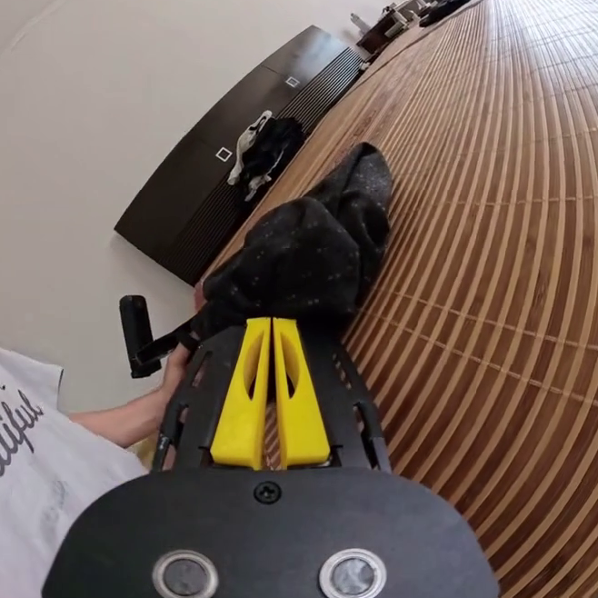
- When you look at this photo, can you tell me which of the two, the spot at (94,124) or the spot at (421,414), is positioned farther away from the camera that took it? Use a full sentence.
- Of the two, the spot at (94,124) and the spot at (421,414), the farther is the spot at (94,124).
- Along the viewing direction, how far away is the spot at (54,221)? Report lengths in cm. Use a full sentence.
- The camera depth at the spot at (54,221) is 104.2 cm.
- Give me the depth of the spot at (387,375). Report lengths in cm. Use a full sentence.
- Along the camera's viewing axis, the spot at (387,375) is 12.9 cm out.
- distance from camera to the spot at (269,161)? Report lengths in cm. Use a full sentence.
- The camera sees the spot at (269,161) at a depth of 107.7 cm.
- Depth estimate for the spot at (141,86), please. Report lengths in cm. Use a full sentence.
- The picture puts the spot at (141,86) at a depth of 109.7 cm.
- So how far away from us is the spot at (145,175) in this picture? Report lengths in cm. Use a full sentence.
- Along the camera's viewing axis, the spot at (145,175) is 125.7 cm out.
